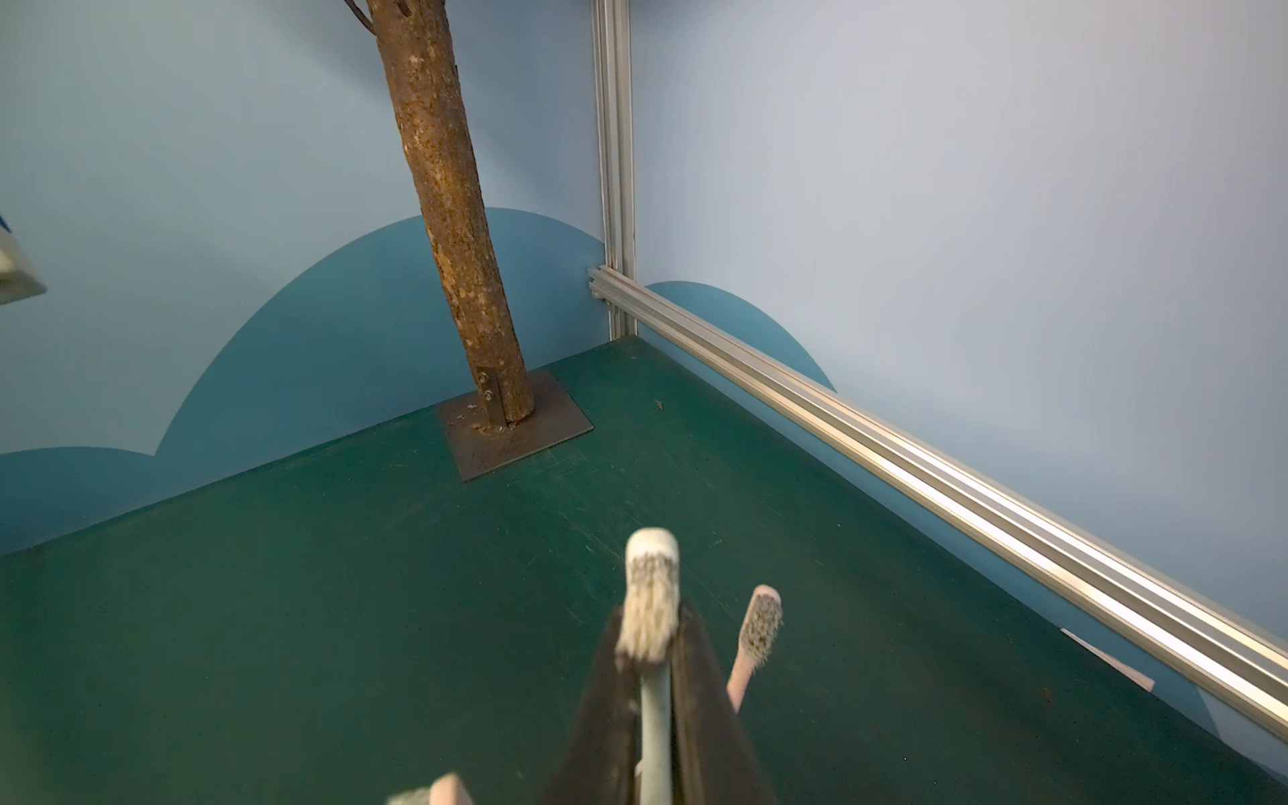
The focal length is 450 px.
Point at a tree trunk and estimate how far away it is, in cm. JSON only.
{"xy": [413, 35], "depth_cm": 32.4}
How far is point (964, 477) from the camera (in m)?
0.344
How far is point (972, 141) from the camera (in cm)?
30.8
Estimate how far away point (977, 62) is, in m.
0.294
